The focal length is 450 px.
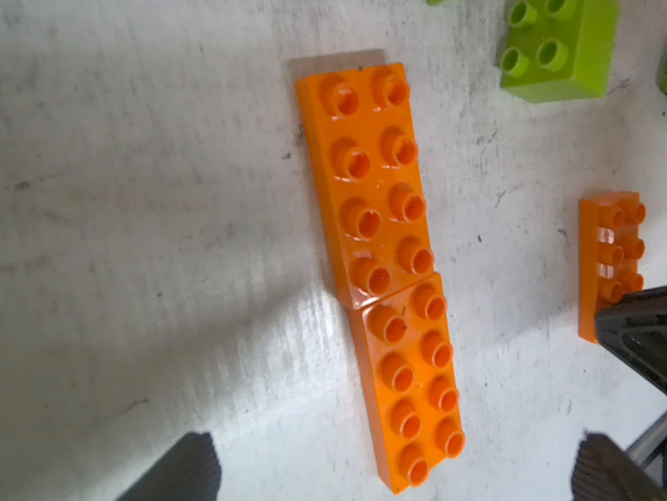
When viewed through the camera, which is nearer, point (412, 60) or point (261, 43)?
point (261, 43)

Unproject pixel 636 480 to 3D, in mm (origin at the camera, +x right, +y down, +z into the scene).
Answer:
(53, 37, 75)

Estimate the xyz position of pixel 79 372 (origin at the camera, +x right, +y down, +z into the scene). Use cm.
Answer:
(-5.6, 2.5, 11.2)

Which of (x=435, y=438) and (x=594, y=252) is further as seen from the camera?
(x=594, y=252)

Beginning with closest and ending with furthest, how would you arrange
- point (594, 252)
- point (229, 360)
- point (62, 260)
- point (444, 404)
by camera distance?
1. point (62, 260)
2. point (229, 360)
3. point (444, 404)
4. point (594, 252)

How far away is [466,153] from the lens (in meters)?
0.152

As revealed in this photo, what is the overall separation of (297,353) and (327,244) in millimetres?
31

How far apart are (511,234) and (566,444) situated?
0.112 m

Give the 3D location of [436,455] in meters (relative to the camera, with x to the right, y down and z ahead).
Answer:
(0.036, 0.065, 0.155)

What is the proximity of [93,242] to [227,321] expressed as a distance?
0.036 metres

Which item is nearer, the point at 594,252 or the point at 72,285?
the point at 72,285

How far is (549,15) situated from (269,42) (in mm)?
90

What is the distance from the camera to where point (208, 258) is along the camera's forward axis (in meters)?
0.120

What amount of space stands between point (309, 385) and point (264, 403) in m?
0.014

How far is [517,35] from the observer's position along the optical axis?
0.147 m

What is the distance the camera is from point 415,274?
13.6 cm

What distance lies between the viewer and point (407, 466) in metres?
0.146

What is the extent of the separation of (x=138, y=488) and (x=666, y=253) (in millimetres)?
267

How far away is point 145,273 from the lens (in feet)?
0.374

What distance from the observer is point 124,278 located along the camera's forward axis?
0.112 m

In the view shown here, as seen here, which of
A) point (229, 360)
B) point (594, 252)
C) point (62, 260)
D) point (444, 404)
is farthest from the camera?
point (594, 252)

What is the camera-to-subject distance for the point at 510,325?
0.178m

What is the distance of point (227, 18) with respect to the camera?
11.0cm
